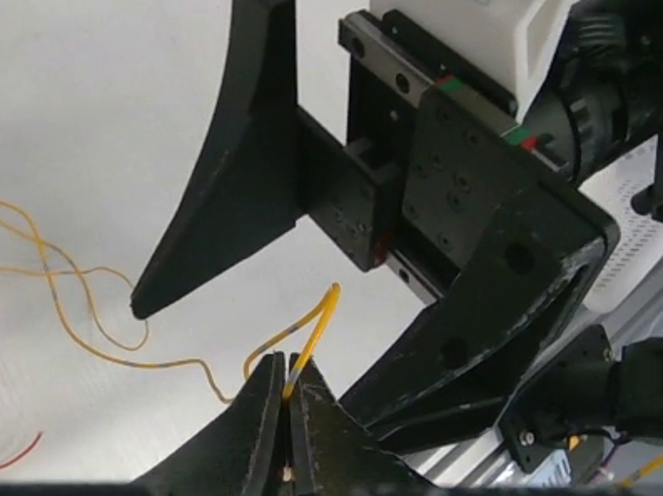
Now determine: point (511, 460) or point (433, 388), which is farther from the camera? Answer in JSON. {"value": "point (511, 460)"}
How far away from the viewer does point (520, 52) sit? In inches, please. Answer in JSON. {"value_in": 6.2}
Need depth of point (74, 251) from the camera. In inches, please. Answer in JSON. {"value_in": 15.8}
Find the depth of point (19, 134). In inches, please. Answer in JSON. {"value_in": 15.5}
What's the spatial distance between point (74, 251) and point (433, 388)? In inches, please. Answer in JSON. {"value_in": 11.6}
